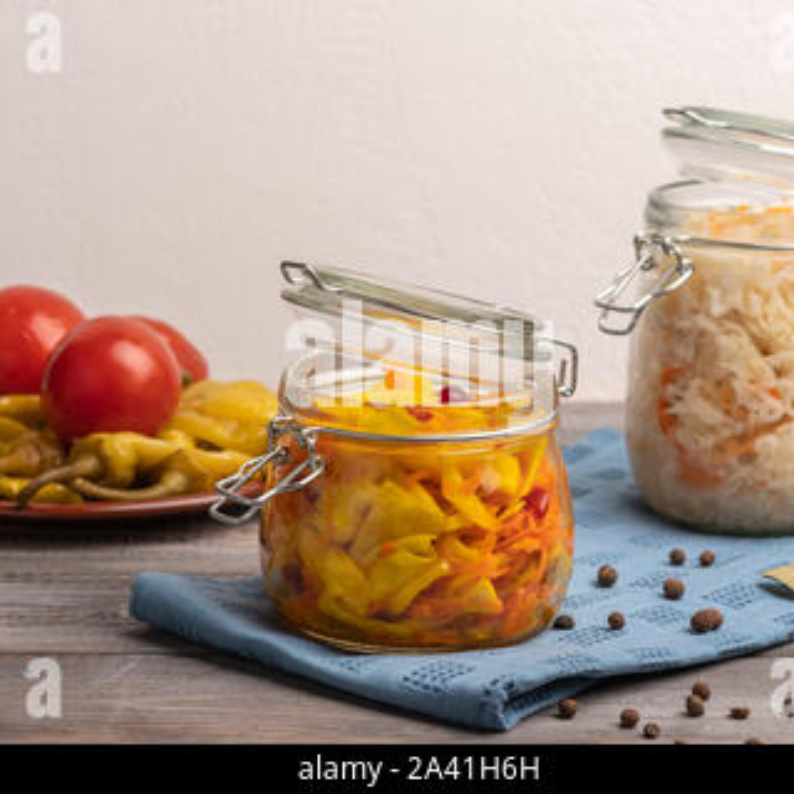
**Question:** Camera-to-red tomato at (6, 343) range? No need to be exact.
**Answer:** It's about 42 inches away.

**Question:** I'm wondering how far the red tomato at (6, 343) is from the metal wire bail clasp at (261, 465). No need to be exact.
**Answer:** Straight line: 10 inches.

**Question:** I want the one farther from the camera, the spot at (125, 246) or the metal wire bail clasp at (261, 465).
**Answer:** the spot at (125, 246)

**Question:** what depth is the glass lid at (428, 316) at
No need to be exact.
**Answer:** That's 32 inches.

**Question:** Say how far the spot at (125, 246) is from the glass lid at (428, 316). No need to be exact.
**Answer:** About 19 inches, straight-line.

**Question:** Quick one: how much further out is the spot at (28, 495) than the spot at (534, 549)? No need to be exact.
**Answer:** That's about 6 inches.

